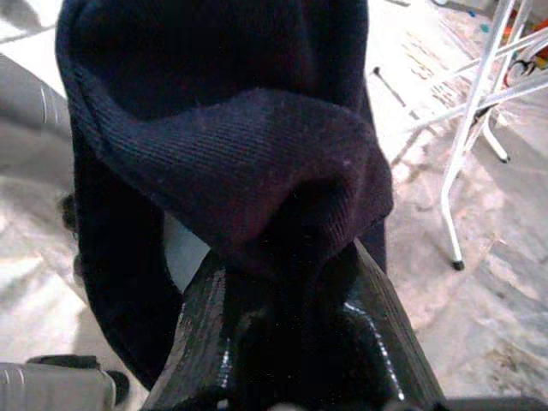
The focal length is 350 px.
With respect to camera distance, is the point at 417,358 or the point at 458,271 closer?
the point at 417,358

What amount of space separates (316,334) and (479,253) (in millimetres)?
1148

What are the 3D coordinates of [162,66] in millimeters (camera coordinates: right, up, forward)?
(-21, 25, 64)

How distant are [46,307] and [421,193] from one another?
1.057 metres

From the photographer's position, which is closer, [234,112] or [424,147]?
[234,112]

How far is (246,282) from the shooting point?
6.1cm

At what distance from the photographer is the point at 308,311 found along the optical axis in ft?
0.201

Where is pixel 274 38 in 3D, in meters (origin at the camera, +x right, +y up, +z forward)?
(0.000, 0.029, 0.062)

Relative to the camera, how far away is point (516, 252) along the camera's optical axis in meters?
1.069

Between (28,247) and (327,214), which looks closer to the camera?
(327,214)

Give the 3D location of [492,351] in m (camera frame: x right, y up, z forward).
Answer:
(0.567, -0.395, 0.904)

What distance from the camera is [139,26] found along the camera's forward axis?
60 millimetres

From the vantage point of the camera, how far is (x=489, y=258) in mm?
1033

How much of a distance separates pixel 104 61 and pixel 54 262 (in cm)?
93.1

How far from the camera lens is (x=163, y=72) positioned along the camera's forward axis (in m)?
0.064

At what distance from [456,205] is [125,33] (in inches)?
47.31

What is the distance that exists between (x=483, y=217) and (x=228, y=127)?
1242mm

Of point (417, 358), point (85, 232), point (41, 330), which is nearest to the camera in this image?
point (417, 358)

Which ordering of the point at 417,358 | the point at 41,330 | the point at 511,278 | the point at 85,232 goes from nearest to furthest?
the point at 417,358
the point at 85,232
the point at 41,330
the point at 511,278

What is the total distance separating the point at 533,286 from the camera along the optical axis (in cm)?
102.5

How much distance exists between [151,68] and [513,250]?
1.271 meters

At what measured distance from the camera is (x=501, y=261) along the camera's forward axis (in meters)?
1.039

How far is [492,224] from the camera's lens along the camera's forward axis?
1.096m
